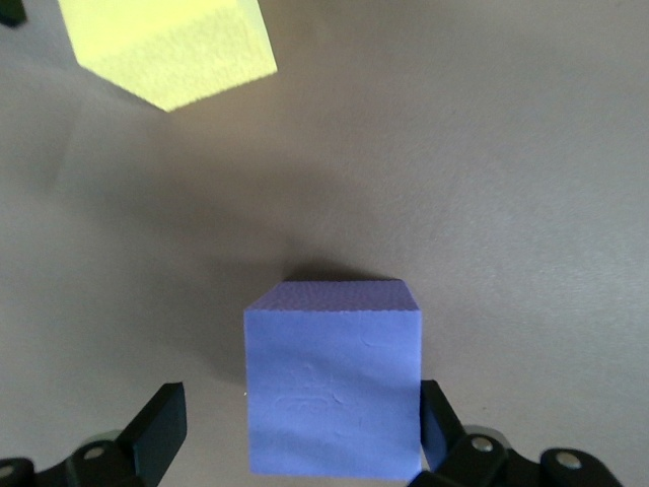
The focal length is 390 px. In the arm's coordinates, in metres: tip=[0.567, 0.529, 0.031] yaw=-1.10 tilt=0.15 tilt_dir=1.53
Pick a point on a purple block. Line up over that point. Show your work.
Purple block: at (333, 381)
Where the gripper would land: (301, 387)
Gap right in the picture ≈ 0.016 m
Gap up in the picture ≈ 0.014 m
Picture right, in the arm's axes = (cos(yaw), sin(yaw)) = (cos(-1.10), sin(-1.10)) = (0.454, -0.891)
Picture up, in the arm's axes = (-sin(yaw), cos(yaw)) = (0.891, 0.454)
Move = gap right * picture right + gap up * picture up = 0.016 * (0.454, -0.891) + 0.014 * (0.891, 0.454) = (0.020, -0.008) m
Target = tip + move = (0.567, 0.529) + (0.020, -0.008) = (0.587, 0.521) m
Length of the move = sqrt(0.020^2 + (-0.008)^2) = 0.022 m
Lined up to begin with (within 0.02 m)? 0.022 >= 0.02, so no
